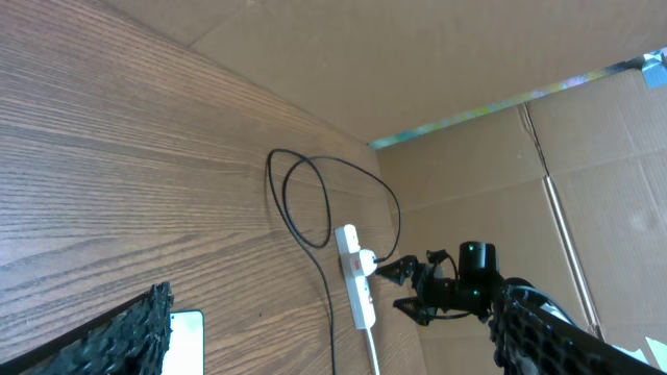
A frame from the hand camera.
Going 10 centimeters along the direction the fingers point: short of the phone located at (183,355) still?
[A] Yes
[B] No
[A] Yes
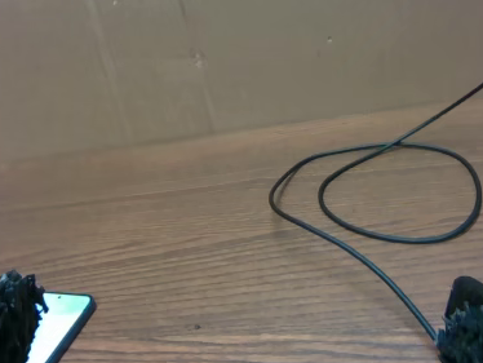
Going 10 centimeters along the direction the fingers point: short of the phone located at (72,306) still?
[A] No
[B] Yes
[B] Yes
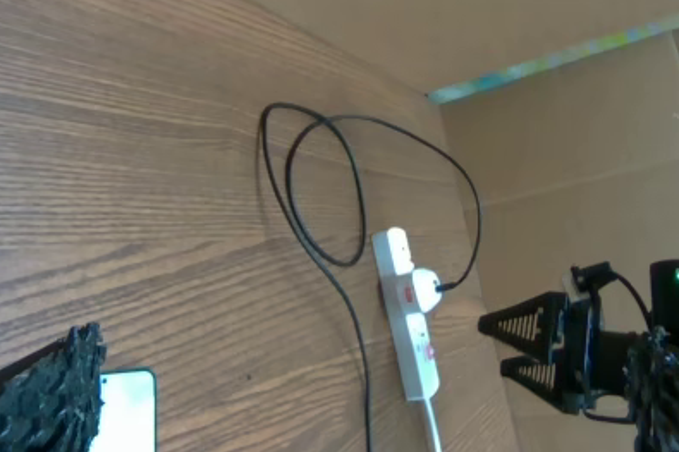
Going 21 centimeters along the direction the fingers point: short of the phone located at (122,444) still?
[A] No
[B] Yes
[A] No
